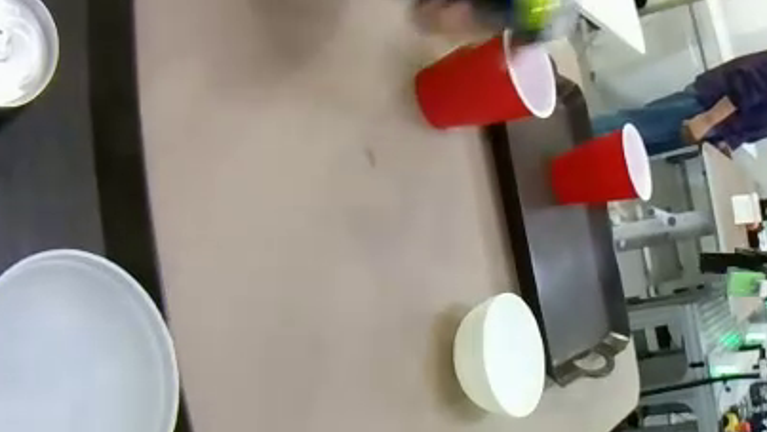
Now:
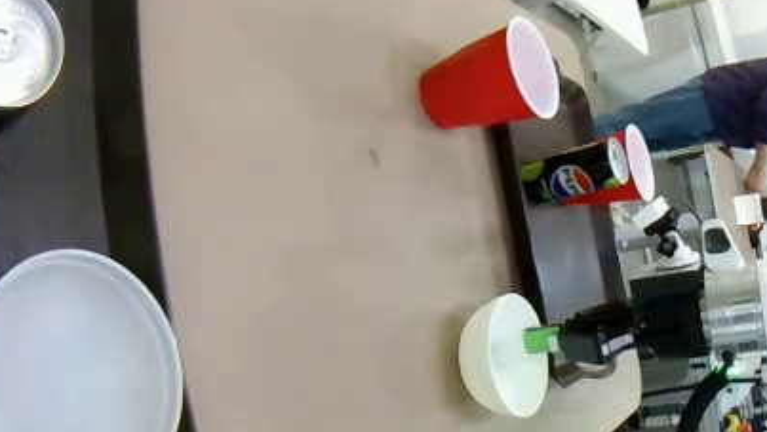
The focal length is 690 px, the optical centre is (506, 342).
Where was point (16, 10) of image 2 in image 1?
[10, 10]
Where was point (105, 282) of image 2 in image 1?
[101, 283]
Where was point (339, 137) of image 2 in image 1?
[336, 137]
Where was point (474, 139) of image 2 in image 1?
[471, 140]
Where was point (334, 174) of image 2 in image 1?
[330, 174]
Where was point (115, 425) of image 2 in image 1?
[111, 426]
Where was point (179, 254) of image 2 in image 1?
[176, 254]
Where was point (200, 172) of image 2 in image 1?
[196, 172]
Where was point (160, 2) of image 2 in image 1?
[156, 3]
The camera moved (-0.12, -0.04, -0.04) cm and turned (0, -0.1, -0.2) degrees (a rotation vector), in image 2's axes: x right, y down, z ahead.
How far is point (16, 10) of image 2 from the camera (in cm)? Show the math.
Match in image 1: (10, 10)
Lens distortion: too large to triangulate
Depth ≈ 18.4 cm
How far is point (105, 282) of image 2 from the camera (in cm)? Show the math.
Match in image 1: (101, 283)
Lens distortion: too large to triangulate
Depth ≈ 30.1 cm
